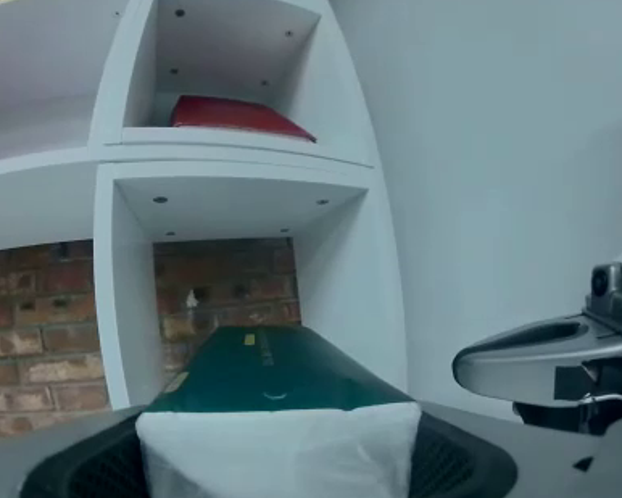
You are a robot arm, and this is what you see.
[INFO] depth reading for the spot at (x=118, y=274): 16.0 cm
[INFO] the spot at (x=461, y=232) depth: 53.0 cm
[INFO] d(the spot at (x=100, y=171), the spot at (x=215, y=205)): 12.5 cm
